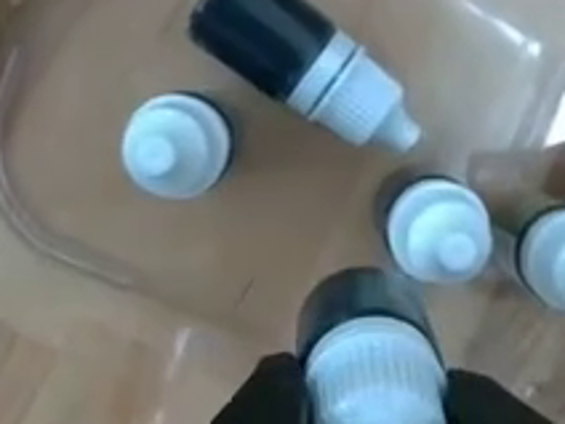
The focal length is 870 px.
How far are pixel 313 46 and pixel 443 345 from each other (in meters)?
0.073

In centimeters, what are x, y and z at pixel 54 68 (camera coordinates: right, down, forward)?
(-4.8, -3.0, 18.4)

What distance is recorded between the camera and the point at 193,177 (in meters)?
0.146

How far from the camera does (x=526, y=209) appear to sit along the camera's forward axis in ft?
0.607

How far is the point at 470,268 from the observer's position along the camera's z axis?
0.144 metres

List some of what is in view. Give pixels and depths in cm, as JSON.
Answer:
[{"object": "small dark food coloring bottle", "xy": [371, 356], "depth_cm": 10.0}]

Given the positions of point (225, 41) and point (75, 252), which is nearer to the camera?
point (225, 41)

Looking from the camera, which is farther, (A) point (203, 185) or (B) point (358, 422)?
(A) point (203, 185)

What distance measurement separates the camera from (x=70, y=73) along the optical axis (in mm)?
184

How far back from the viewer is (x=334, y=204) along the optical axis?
0.186 meters

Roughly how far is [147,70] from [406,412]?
11.2cm

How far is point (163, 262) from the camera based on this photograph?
7.44 inches

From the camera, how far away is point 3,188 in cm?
18.8

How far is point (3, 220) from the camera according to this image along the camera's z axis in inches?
7.43

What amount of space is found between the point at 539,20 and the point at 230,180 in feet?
0.239

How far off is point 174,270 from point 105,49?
0.049 metres

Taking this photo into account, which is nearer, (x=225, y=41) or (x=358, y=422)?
(x=358, y=422)

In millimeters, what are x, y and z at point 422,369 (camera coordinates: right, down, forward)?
(16, 18, 99)
